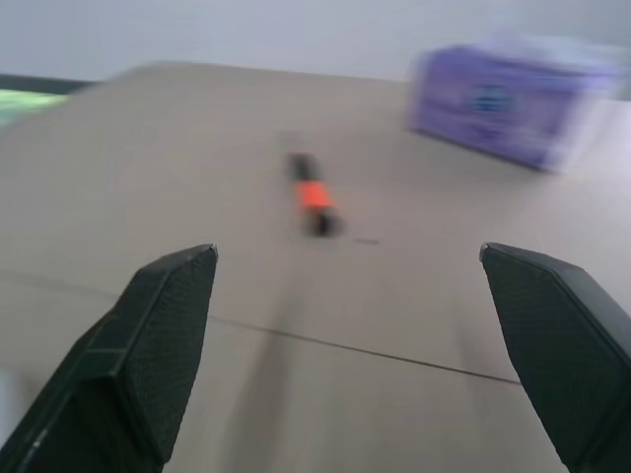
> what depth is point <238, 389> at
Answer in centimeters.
13.6 centimeters
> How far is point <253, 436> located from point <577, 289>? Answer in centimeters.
10.0 centimeters
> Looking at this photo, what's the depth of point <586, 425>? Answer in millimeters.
63 millimeters
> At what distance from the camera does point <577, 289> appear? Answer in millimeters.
69 millimeters
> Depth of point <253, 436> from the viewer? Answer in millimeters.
122 millimeters
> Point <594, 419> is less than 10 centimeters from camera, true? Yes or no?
Yes
